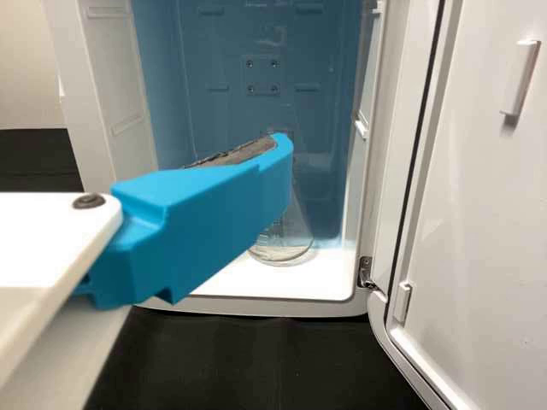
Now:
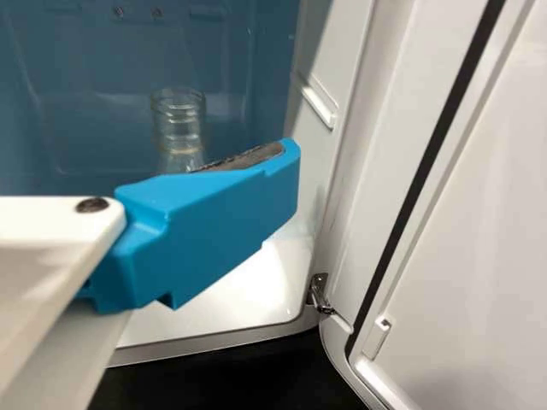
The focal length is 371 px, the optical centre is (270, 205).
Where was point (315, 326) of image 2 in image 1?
[366, 313]
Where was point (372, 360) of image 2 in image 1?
[402, 324]
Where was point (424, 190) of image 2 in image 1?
[416, 169]
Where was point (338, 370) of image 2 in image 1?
[380, 344]
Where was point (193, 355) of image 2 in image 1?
[268, 317]
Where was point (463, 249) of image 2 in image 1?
[442, 206]
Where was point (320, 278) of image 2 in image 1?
[366, 262]
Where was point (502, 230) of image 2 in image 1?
[458, 184]
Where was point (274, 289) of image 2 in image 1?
[334, 278]
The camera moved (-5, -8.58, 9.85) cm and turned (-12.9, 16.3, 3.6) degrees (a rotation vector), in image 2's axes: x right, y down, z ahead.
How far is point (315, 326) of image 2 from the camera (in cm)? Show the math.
Same point in image 1: (366, 313)
Lens distortion: small
With the camera's turn undone = (366, 313) rotated by (12.9, -16.3, -3.6) degrees = (260, 222)
Parallax in y = 222 - 326 = -104 px
Pixels from centre = 222 - 205 = 17 px
Depth = (focal length · move down - pixels from centre · move ahead) / parallax = (371 · (-8.58) - 17 · 9.85) / (-104) = (-3183.18 - 167.45) / (-104) = -3350.63 / (-104) = 32.2 cm
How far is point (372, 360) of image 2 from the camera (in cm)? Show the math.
Same point in image 1: (402, 324)
Lens distortion: small
With the camera's turn undone = (402, 324) rotated by (12.9, -16.3, -3.6) degrees = (292, 228)
Parallax in y = 228 - 360 = -132 px
Pixels from centre = 228 - 205 = 23 px
Depth = (focal length · move down - pixels from centre · move ahead) / parallax = (371 · (-8.58) - 23 · 9.85) / (-132) = (-3183.18 - 226.55) / (-132) = -3409.73 / (-132) = 25.8 cm
